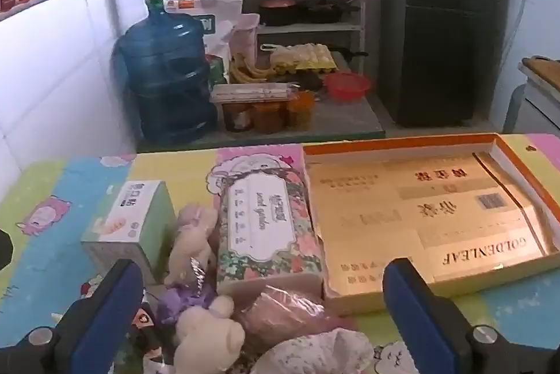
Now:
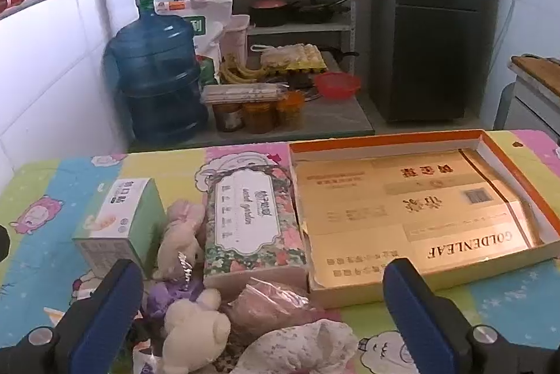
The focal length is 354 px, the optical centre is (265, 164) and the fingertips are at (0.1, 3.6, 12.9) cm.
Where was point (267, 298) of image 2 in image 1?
[282, 306]
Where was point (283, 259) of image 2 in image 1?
[298, 265]
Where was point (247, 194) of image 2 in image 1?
[261, 198]
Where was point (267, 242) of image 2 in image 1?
[282, 248]
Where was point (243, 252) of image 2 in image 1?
[258, 258]
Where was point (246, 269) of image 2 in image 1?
[260, 277]
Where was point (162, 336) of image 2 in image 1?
[173, 344]
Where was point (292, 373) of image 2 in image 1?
out of view
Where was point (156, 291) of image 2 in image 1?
[167, 297]
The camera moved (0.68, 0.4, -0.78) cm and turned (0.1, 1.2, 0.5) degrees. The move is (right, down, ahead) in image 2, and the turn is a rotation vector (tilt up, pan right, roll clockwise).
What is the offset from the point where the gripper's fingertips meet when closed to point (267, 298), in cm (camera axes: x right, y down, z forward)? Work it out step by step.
Match in image 1: (282, 306)
Lens distortion: small
Without the rotation = (282, 306) rotated by (-0.1, -1.2, -0.5) degrees = (276, 306)
Disparity in x = 276 − 267 = 9 px, too small to triangulate
Estimated depth ≈ 24.6 cm
Right of the camera ≈ 0.2 cm
Down from the camera ≈ 9.8 cm
From the fingertips = (right, down, depth) − fingertips = (0.2, 9.8, 24.6) − (0.1, 3.6, 12.9) = (0.1, 6.2, 11.7) cm
Between the fingers? no
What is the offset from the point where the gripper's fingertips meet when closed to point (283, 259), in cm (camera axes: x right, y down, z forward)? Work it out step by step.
Match in image 1: (298, 265)
Lens distortion: small
Without the rotation = (298, 265) rotated by (-0.1, -1.2, -0.5) degrees = (291, 265)
Disparity in x = 291 − 283 = 8 px, too small to triangulate
Estimated depth ≈ 28.0 cm
Right of the camera ≈ 1.5 cm
Down from the camera ≈ 7.7 cm
From the fingertips = (right, down, depth) − fingertips = (1.5, 7.7, 28.0) − (0.1, 3.6, 12.9) = (1.4, 4.1, 15.1) cm
Between the fingers? no
